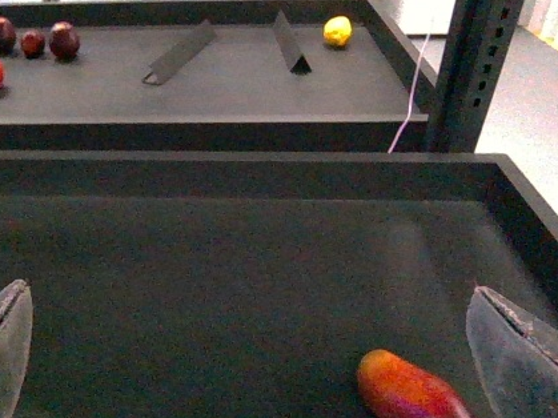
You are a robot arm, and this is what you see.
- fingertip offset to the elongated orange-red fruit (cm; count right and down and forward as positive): [17.8, 33.5, 23.7]
